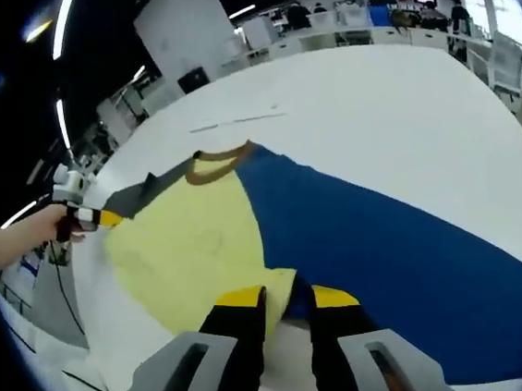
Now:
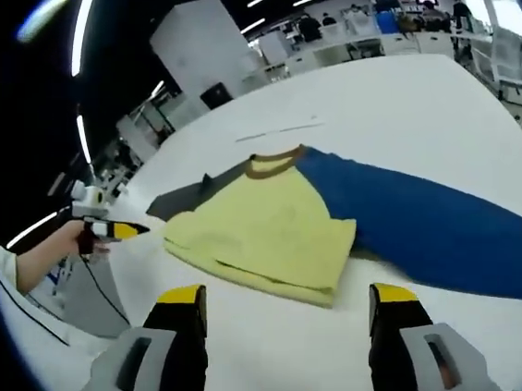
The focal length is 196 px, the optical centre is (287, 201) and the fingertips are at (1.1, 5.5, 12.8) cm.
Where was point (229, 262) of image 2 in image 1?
[152, 289]
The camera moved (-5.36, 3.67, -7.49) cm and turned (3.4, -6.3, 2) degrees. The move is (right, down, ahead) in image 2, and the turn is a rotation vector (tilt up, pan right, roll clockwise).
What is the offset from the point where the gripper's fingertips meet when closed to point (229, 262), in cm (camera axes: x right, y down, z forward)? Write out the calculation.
Same point in image 1: (152, 289)
Lens distortion: too large to triangulate
Depth ≈ 24.8 cm
Right of the camera ≈ -7.8 cm
Down from the camera ≈ 8.2 cm
From the fingertips = (right, down, depth) − fingertips = (-7.8, 8.2, 24.8) − (1.1, 5.5, 12.8) = (-8.9, 2.7, 12.0) cm
If I closed now, would that point be between the fingertips? no
